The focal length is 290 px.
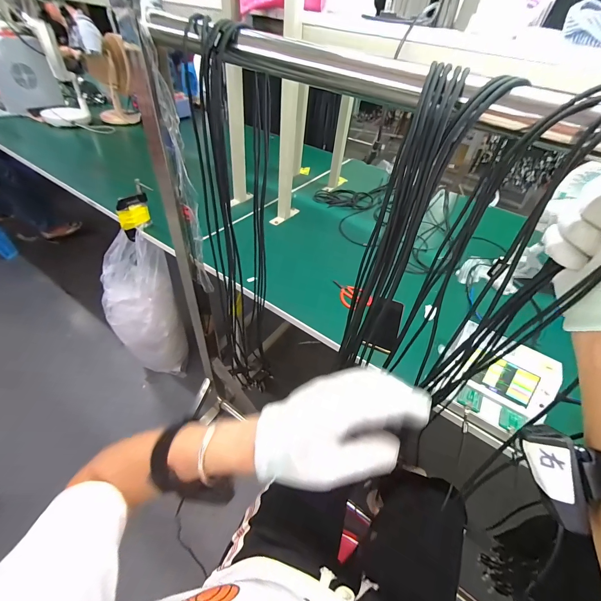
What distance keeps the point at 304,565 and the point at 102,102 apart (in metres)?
2.167

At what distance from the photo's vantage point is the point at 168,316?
103.2 centimetres

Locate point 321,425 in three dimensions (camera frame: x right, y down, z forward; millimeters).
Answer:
(17, 101, 232)

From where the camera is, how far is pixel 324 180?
1213 mm

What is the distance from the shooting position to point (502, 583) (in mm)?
546

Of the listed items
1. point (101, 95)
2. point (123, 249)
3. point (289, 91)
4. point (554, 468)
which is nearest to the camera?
point (554, 468)

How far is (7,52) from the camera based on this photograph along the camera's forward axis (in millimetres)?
1190

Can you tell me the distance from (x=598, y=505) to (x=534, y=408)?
32.8 centimetres

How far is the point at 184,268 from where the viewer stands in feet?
2.036

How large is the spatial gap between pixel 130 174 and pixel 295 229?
153.9 cm

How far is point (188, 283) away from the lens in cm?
65.3

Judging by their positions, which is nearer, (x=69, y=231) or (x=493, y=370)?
(x=493, y=370)

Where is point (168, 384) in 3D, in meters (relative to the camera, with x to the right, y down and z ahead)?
(-0.674, 0.428, 1.462)

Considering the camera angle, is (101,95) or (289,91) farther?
(101,95)

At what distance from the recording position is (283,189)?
873 millimetres

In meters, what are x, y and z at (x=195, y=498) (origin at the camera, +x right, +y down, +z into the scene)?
(-0.115, 0.215, 0.313)

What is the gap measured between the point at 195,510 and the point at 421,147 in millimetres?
718

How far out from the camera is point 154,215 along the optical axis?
847mm

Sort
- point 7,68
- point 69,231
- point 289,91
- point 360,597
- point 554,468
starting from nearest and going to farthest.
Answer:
point 554,468 < point 360,597 < point 289,91 < point 7,68 < point 69,231

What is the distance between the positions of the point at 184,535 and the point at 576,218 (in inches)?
30.06

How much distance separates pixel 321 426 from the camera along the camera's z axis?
9.12 inches

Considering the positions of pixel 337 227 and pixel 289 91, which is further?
pixel 337 227

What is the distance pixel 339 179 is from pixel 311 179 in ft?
0.438
